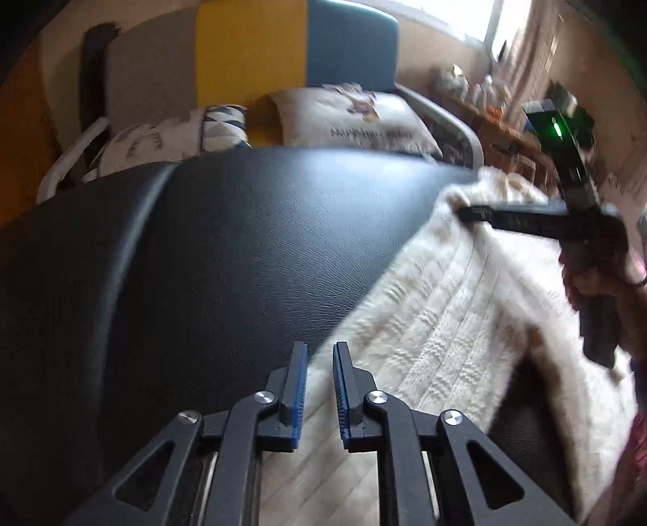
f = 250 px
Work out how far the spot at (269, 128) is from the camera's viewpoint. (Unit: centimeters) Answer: 73.9 centimeters or so.
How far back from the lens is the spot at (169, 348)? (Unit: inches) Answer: I'd estimate 5.6 inches.
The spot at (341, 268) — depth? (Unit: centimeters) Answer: 18.9 centimeters.
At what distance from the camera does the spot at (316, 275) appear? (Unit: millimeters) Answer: Approximately 184 millimeters.
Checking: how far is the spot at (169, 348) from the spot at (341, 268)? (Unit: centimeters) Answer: Straight line: 13.9 centimeters.
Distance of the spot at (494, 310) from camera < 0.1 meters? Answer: No
